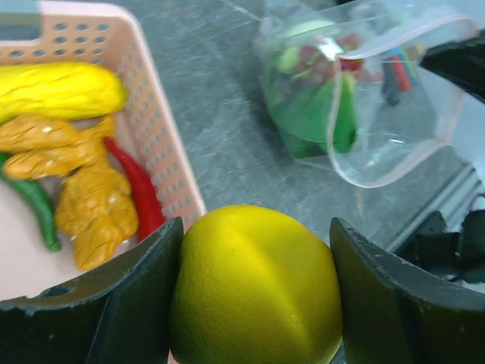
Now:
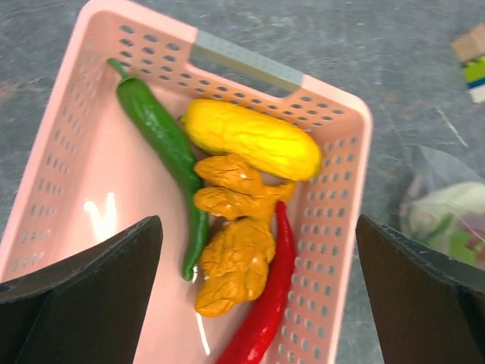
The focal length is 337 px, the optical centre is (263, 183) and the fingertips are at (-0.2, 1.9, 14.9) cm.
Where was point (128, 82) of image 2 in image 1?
out of view
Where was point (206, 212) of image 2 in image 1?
[29, 179]
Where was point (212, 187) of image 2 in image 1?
[20, 154]
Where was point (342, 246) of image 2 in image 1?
[171, 142]
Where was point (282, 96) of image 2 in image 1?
[38, 35]
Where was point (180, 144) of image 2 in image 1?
out of view
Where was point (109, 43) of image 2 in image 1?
out of view
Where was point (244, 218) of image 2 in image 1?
[80, 169]
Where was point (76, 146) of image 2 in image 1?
out of view
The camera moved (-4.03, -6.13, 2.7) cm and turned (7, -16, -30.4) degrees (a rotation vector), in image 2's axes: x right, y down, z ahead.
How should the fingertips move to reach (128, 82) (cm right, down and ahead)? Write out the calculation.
Match in image 1: out of view, so can't triangulate
Depth by eye ≈ 24.5 cm
Right of the camera = (x - centre x) * depth / focal length = (128 - 263) * 24.5 / 337 = -9.8 cm
Down from the camera = (y - centre y) * depth / focal length = (82 - 183) * 24.5 / 337 = -7.3 cm
From the fingertips = (right, down, depth) - fingertips = (-9.8, -7.3, 24.5) - (-0.2, 1.9, 14.9) = (-9.6, -9.2, 9.6) cm
Between the fingers? no
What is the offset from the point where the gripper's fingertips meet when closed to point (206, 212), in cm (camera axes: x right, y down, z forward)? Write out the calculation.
Match in image 1: (29, 179)
Lens distortion: small
Without the rotation = (29, 179) rotated by (-7, 16, 30.4) degrees = (165, 137)
Shift in y = 137 - 212 = -75 px
Pixels from centre = 137 - 183 = -46 px
Depth = (focal length * move down - pixels from centre * move ahead) / shift = (337 * (-6.13) - (-46) * 2.7) / (-75) = (-2065.81 - (-124.2)) / (-75) = -1941.61 / (-75) = 25.9 cm
Right of the camera = (x - centre x) * depth / focal length = (206 - 263) * 25.9 / 337 = -4.4 cm
Down from the camera = (y - centre y) * depth / focal length = (212 - 183) * 25.9 / 337 = 2.2 cm
From the fingertips = (right, down, depth) - fingertips = (-4.4, 2.2, 25.9) - (-0.2, 1.9, 14.9) = (-4.2, 0.3, 11.0) cm
Between the fingers? no
